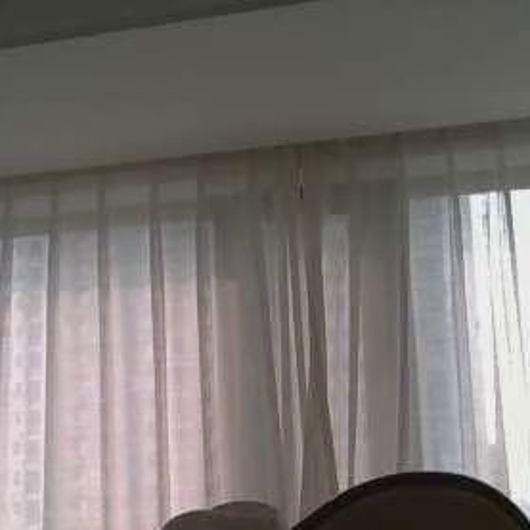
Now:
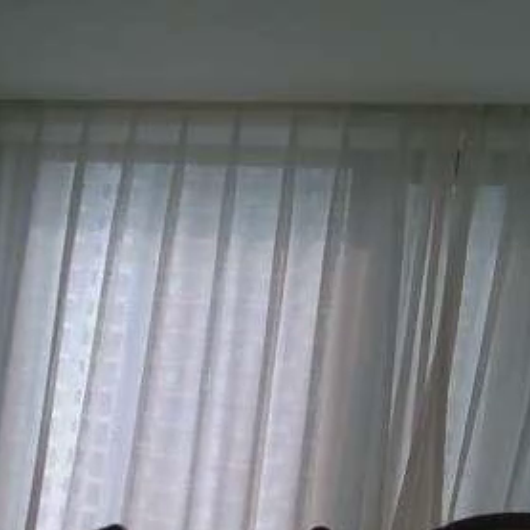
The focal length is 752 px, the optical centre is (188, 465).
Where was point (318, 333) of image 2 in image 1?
[203, 362]
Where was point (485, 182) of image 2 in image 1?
[328, 212]
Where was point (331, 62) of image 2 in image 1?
[173, 118]
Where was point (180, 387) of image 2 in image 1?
[83, 430]
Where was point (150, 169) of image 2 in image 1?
[27, 238]
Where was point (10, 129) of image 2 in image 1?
out of view
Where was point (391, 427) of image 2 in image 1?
[282, 436]
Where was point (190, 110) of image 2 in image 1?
[58, 181]
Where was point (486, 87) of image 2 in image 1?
[311, 126]
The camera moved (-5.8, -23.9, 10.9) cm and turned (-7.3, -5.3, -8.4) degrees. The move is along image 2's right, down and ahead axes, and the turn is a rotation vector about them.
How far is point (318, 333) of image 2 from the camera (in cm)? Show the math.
In image 1: (203, 362)
Lens distortion: small
With the camera's turn undone = (203, 362) rotated by (7.3, 5.3, 8.4) degrees = (297, 270)
Shift in y = 270 − 333 = -63 px
Pixels from centre = 270 − 465 = -195 px
Depth = (focal length × move down − pixels from centre × move ahead) ÷ shift = (752 × (-23.9) − (-195) × 10.9) ÷ (-63) = (-17972.8 − (-2125.5)) ÷ (-63) = -15847.3 ÷ (-63) = 251.5 cm
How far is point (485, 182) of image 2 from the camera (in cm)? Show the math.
In image 1: (328, 212)
Lens distortion: small
With the camera's turn undone = (328, 212) rotated by (7.3, 5.3, 8.4) degrees = (457, 123)
Shift in y = 123 − 182 = -59 px
Pixels from centre = 123 − 465 = -342 px
Depth = (focal length × move down − pixels from centre × move ahead) ÷ shift = (752 × (-23.9) − (-342) × 10.9) ÷ (-59) = (-17972.8 − (-3727.8)) ÷ (-59) = -14245 ÷ (-59) = 241.4 cm
